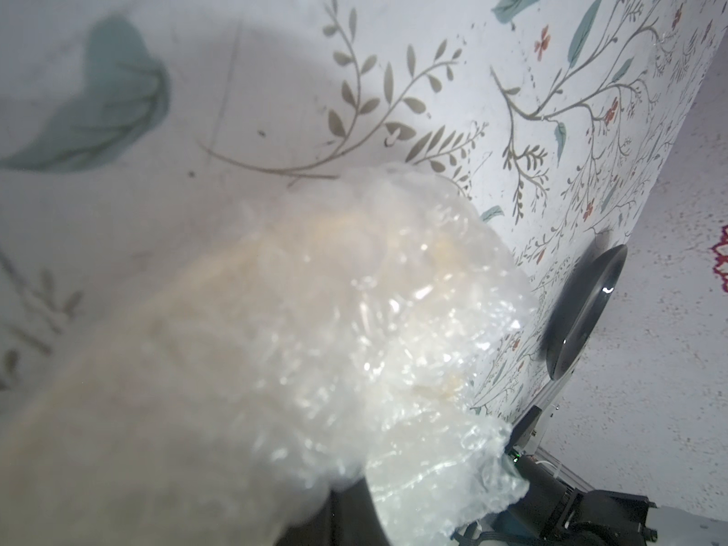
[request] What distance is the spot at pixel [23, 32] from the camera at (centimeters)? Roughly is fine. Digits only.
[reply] 4
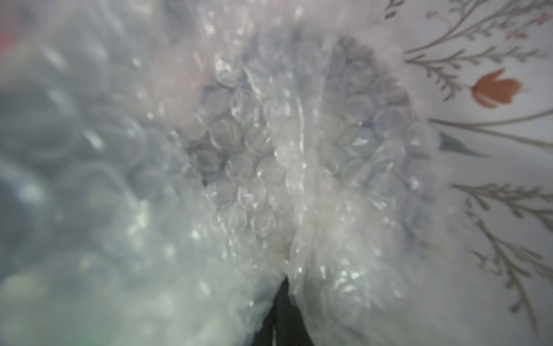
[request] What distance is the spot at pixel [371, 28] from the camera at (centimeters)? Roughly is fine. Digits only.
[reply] 9
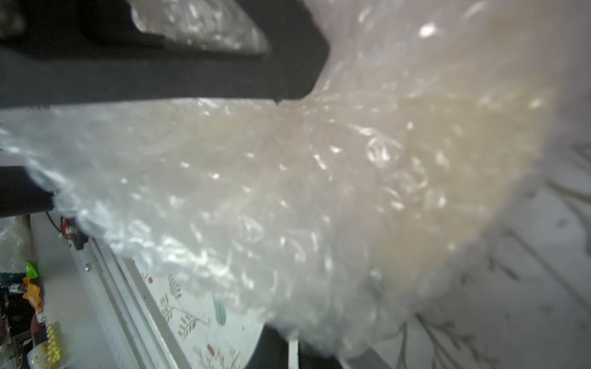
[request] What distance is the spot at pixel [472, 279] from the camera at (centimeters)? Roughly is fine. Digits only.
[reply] 6
